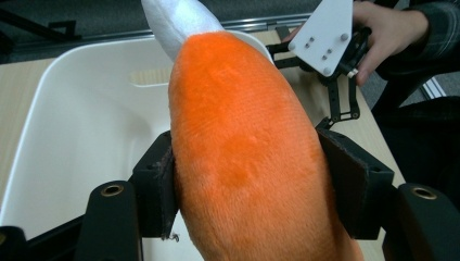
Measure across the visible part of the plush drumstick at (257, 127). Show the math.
True size ≈ 4.6 cm
Edge pixels: (176, 158), (303, 111)
Size in pixels = √((303 − 176)² + (158 − 111)²) = 135 px
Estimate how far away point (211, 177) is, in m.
0.07
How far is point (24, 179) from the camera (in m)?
0.16
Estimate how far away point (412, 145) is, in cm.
40.9
